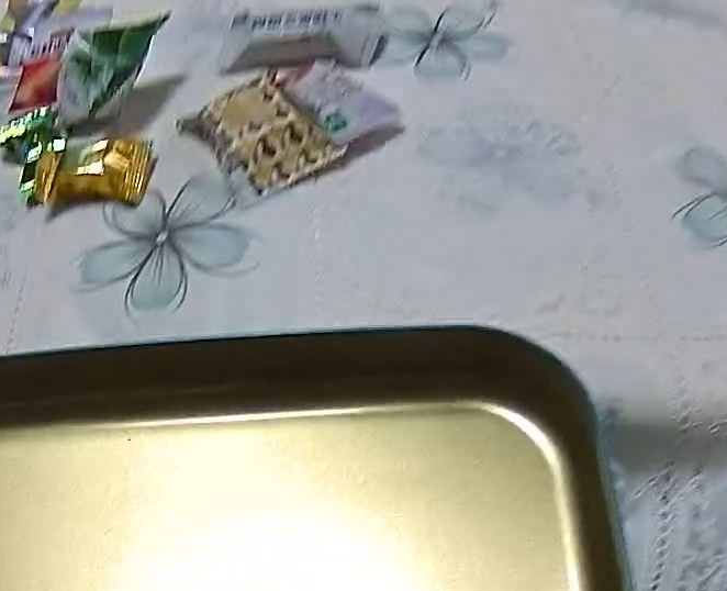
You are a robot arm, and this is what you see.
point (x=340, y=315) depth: 30.2 cm
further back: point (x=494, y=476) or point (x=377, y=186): point (x=377, y=186)
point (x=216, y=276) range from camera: 31.7 cm
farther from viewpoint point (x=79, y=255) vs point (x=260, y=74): point (x=260, y=74)
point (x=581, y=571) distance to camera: 22.9 cm
